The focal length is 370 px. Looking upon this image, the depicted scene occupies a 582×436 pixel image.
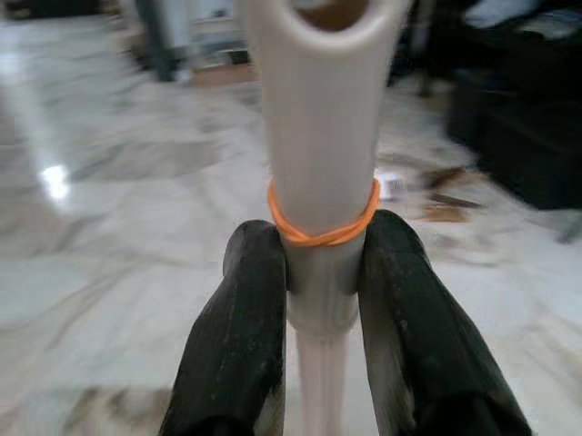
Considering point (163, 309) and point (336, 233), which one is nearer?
point (336, 233)

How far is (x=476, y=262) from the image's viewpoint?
110.2cm

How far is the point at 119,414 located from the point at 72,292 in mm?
372

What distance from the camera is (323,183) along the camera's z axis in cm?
6.7

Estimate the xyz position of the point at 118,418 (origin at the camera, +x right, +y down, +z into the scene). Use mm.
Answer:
(-375, 429, 784)

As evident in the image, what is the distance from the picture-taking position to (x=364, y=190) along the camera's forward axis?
71 millimetres

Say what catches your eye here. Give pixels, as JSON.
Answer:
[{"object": "orange rubber band", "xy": [321, 239]}]

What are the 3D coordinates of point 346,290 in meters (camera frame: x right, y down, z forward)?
(0.013, 0.019, 0.094)

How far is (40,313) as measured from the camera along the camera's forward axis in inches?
37.05

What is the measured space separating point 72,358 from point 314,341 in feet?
3.156

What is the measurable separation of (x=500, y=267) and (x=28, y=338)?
1.273 meters

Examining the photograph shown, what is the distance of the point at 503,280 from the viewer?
3.444 ft

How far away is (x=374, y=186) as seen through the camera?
0.248ft

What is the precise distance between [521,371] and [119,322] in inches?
38.31

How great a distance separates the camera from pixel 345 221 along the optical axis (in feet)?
0.241

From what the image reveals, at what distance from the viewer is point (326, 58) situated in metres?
0.082

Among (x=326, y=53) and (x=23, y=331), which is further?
(x=23, y=331)
